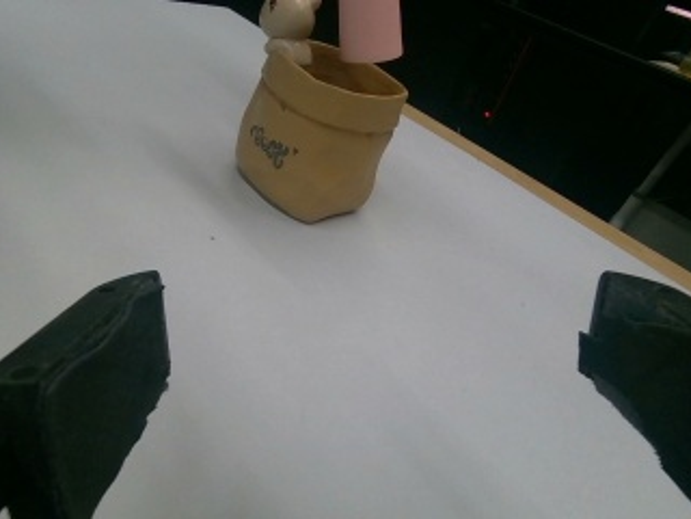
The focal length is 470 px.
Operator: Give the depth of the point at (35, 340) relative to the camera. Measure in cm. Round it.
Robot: 6
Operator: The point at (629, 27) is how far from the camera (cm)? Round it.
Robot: 131
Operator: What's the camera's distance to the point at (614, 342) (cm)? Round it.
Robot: 8
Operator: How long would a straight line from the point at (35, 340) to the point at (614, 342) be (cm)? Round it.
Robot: 9
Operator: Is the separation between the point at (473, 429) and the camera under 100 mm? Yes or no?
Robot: No.
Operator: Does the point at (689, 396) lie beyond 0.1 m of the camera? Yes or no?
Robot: No.
